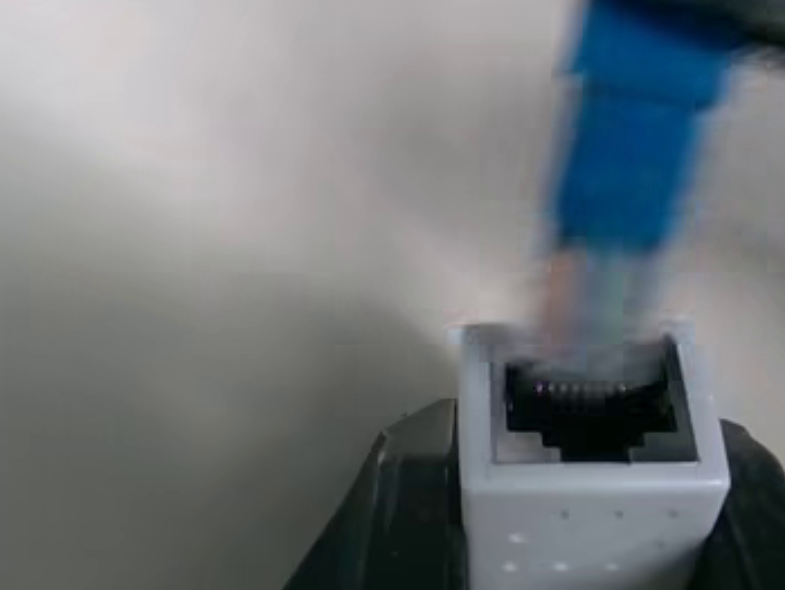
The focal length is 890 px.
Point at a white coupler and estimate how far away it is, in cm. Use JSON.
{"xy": [581, 514], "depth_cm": 7.1}
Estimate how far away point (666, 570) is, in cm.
7.6
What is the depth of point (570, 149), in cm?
6.5
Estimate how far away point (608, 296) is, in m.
0.069
